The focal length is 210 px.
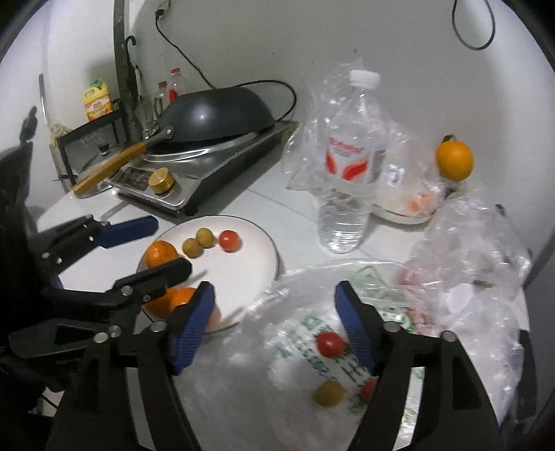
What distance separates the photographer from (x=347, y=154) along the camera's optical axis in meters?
0.198

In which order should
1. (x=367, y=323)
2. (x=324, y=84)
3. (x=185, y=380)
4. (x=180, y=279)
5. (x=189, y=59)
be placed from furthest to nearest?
(x=189, y=59)
(x=324, y=84)
(x=185, y=380)
(x=180, y=279)
(x=367, y=323)

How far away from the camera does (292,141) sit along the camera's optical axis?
0.349 metres

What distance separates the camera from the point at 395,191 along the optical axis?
29.3cm

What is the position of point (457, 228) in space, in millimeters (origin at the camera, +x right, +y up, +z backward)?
(189, -2, -160)

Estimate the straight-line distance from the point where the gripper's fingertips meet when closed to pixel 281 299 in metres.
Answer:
0.057

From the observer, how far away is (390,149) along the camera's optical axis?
278 millimetres

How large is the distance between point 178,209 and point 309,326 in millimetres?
223

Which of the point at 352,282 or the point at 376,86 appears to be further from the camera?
the point at 352,282

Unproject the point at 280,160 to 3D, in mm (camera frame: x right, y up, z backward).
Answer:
(15, 166, -518)

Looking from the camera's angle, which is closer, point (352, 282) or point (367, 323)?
point (367, 323)

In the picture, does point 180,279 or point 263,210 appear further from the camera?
point 263,210

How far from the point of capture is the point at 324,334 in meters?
0.176

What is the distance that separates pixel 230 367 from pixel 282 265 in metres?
0.141

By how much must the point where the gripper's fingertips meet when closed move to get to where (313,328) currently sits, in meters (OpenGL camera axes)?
(0.039, -0.068, -0.071)

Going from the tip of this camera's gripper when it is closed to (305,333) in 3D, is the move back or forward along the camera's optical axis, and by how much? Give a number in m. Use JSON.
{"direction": "forward", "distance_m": 0.067}

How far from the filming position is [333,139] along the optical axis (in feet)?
0.668

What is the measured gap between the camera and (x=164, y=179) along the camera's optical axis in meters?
0.272

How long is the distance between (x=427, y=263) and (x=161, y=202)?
13.99 inches

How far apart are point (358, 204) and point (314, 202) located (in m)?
0.147

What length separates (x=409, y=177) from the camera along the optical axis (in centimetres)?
28.4

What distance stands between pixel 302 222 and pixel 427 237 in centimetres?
19.1

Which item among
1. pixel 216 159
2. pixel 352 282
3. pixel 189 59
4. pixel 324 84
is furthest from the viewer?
pixel 189 59

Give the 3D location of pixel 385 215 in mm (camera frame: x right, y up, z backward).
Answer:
(175, 17, -304)

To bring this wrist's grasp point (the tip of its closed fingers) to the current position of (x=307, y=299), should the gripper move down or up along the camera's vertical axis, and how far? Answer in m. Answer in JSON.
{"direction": "down", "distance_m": 0.036}

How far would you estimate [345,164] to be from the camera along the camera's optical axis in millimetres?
205

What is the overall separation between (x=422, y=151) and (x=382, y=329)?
30.7 cm
